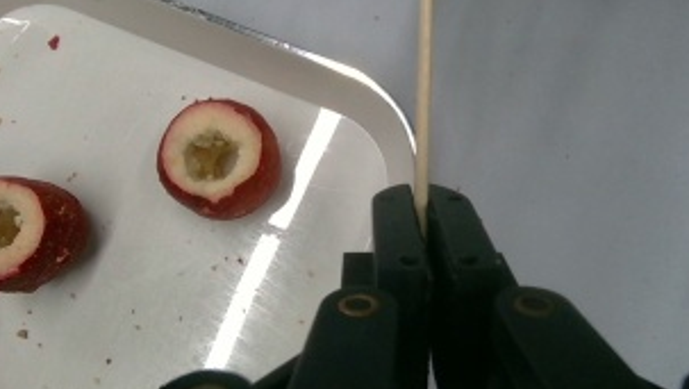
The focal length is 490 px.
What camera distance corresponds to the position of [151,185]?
0.142 m

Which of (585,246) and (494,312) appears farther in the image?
(585,246)

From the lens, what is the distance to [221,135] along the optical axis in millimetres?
124

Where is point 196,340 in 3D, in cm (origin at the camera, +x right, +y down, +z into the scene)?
(-4.0, 4.0, 13.5)

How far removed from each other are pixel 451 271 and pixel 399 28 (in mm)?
98

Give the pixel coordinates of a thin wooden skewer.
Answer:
[424, 62]

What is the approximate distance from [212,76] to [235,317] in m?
0.070

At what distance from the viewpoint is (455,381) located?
0.071 metres

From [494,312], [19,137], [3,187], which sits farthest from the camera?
[19,137]

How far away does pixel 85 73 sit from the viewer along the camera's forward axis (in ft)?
0.487

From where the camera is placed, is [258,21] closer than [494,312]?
No

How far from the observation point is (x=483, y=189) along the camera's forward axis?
139 millimetres

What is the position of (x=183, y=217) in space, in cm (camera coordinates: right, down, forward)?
(-4.5, 0.6, 14.0)

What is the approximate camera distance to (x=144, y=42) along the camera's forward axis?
0.487 ft

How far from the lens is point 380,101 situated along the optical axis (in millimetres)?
127

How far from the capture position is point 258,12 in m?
0.151

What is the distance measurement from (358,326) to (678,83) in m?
0.134

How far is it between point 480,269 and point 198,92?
106 mm
